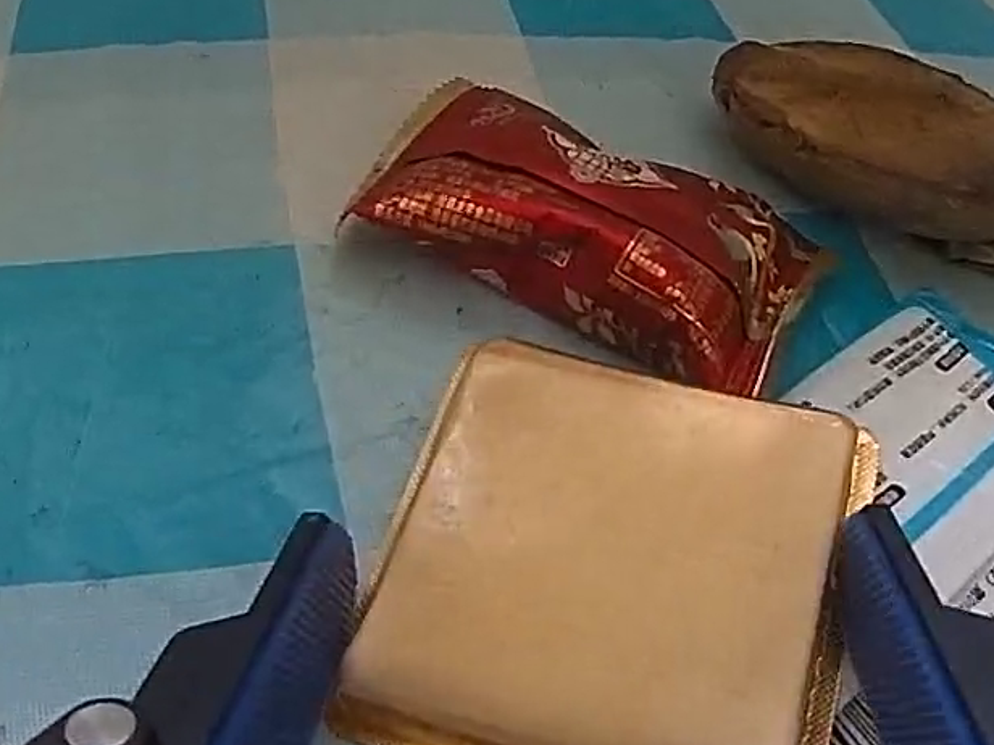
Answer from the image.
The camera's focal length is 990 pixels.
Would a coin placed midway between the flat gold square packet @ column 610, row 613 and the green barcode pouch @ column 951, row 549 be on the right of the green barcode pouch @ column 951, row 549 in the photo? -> No
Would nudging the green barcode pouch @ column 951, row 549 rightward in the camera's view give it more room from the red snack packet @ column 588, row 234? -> Yes
